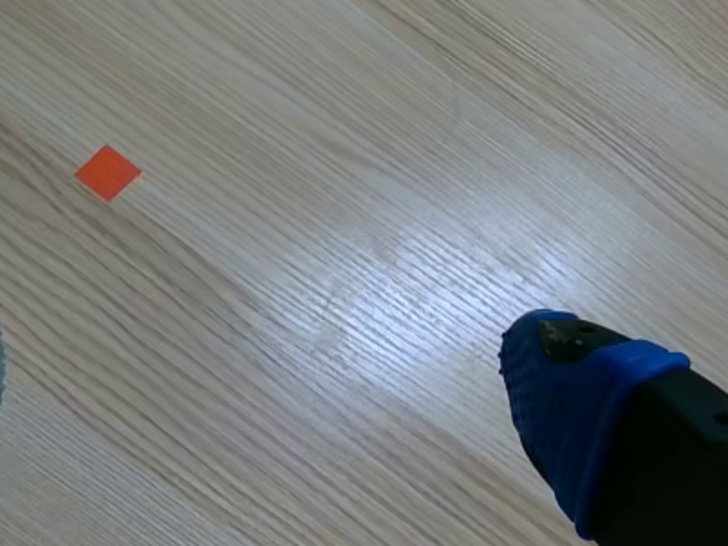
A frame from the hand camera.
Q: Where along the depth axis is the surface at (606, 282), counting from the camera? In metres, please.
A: Looks like 0.352 m.
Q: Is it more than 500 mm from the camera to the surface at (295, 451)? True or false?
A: false
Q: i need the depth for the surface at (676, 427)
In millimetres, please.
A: Roughly 85 mm from the viewpoint.
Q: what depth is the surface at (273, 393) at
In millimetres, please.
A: Roughly 287 mm.
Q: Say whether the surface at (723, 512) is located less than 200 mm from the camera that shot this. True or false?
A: true
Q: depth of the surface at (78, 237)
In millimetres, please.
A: I'd estimate 285 mm.
